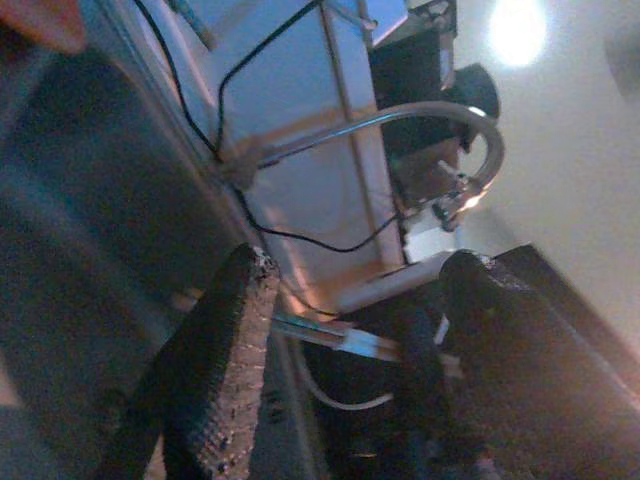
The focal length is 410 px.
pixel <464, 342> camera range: 8.4 cm
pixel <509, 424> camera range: 6.9 cm
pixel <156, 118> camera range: 40.0 cm
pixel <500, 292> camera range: 7.9 cm
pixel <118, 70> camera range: 34.5 cm
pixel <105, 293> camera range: 47.4 cm
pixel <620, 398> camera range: 5.8 cm
